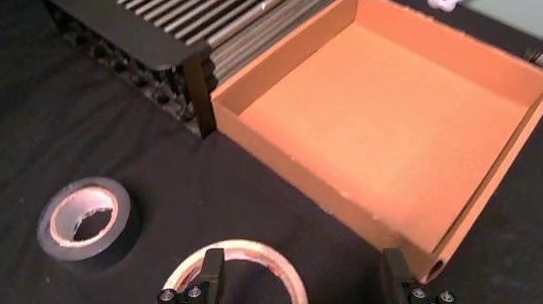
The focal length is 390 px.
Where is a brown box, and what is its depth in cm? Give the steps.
Pixel: (394, 117)
Endpoints: (291, 33), (497, 185)
Span in pixels = √((497 - 291)² + (185 - 33)²) = 256 px
Actual span ≈ 20.3 cm
Depth = focal length × actual span / span in pixels = 390 × 20.3 / 256 = 30.9 cm
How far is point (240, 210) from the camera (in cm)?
28.4
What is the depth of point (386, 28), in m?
0.39
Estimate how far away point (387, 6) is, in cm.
37.6
